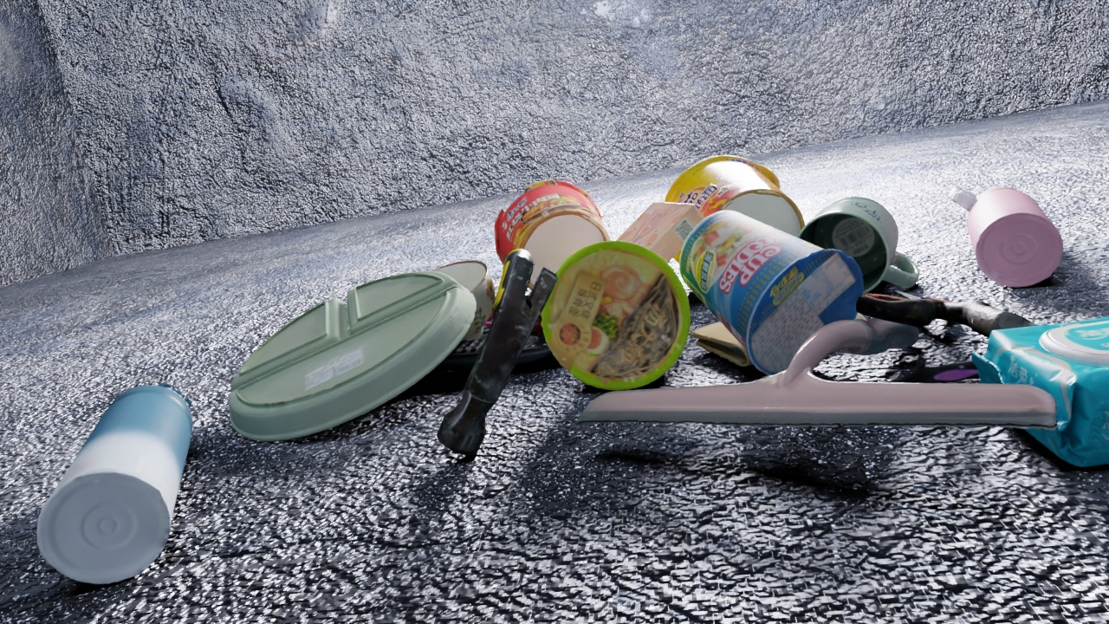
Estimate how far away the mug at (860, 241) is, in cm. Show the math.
Edges: (824, 208), (916, 284)
Actual size across the view ≈ 11.5 cm
Apparent size = √((916 − 824)² + (284 − 208)²) = 119 px
Focal length ≈ 800 px
Depth = focal length × actual size / apparent size = 800 × 11.5 / 119 = 77.3 cm
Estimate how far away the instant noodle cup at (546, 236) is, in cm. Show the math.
Edges: (498, 256), (592, 198)
Actual size across the view ≈ 13.0 cm
Apparent size = √((592 − 498)² + (256 − 198)²) = 110 px
Depth = focal length × actual size / apparent size = 800 × 13.0 / 110 = 94.5 cm
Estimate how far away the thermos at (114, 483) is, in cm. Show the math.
Edges: (184, 398), (68, 577)
Actual size across the view ≈ 14.0 cm
Apparent size = √((184 − 68)² + (577 − 398)²) = 213 px
Depth = focal length × actual size / apparent size = 800 × 14.0 / 213 = 52.6 cm
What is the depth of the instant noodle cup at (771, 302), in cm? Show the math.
Edges: (704, 217), (803, 344)
Actual size across the view ≈ 11.8 cm
Apparent size = √((803 − 704)² + (344 − 217)²) = 161 px
Depth = focal length × actual size / apparent size = 800 × 11.8 / 161 = 58.6 cm
